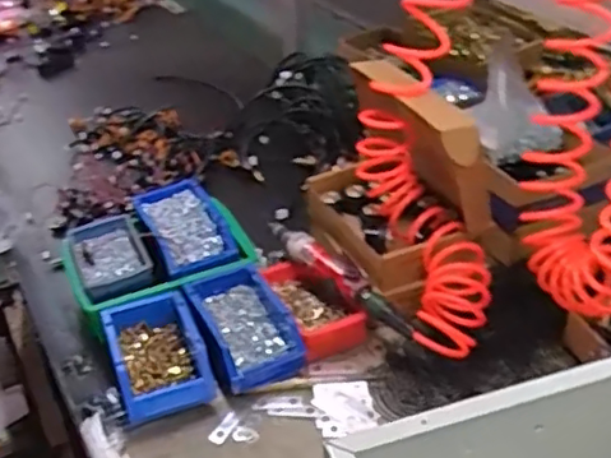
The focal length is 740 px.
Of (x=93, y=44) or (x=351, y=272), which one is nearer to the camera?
(x=351, y=272)

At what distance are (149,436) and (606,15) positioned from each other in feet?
2.230

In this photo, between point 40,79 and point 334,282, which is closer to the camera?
point 334,282

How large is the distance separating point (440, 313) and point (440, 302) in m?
0.018

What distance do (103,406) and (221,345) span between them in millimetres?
164

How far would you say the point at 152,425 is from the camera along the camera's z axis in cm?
86.0

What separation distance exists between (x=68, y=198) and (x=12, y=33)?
0.881m

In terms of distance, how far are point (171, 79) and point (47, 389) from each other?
77.0 centimetres

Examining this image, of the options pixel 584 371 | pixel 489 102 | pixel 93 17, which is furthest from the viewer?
pixel 93 17

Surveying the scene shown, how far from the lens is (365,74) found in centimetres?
102.2

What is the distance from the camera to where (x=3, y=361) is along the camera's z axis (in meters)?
1.316

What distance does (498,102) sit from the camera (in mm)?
1102

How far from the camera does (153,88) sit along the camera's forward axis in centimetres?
162.7

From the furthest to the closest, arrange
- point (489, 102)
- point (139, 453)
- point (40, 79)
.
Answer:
point (40, 79) → point (489, 102) → point (139, 453)

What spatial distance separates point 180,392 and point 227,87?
35.34 inches

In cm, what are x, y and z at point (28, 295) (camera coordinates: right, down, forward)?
(-42.1, 10.1, 109.7)

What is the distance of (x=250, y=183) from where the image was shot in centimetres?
131.0

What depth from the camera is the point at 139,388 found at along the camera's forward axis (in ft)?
2.898

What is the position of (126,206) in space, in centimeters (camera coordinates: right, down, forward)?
(-28.7, -3.7, 117.0)

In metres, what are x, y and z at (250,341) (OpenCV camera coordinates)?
(-0.069, 0.141, 0.928)

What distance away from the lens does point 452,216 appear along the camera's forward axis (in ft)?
3.266

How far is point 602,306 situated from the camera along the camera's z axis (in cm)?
87.4

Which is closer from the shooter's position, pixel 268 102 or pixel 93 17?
pixel 268 102
